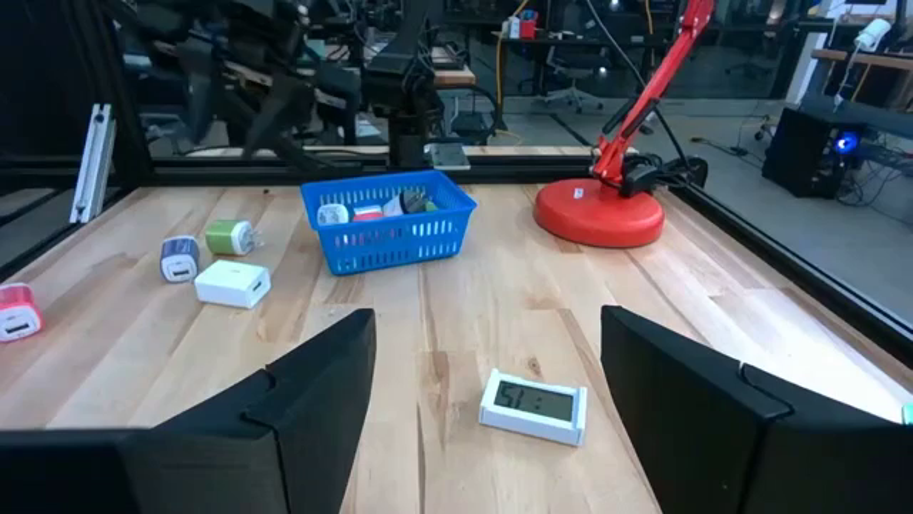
- What direction, left or right, puts the gripper in line with the basket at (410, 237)? Use a full sentence.
- The basket lies to the gripper's left.
- Does the TCP fall short of the basket after 60 cm along its heading? Reply YES or NO.
- NO
- Along the gripper's pointing direction, how far is the fingertip plane from the small digital clock? Round it. Use a full sentence.
- Ignoring sideways offset, the small digital clock is ahead of the fingertips along the gripper's pointing direction by 13 cm.
- How far left or right of the fingertips is the small digital clock? Round it. Use a full sentence.
- The sideways correction needed to align the end effector with the small digital clock is 4 cm to the right.
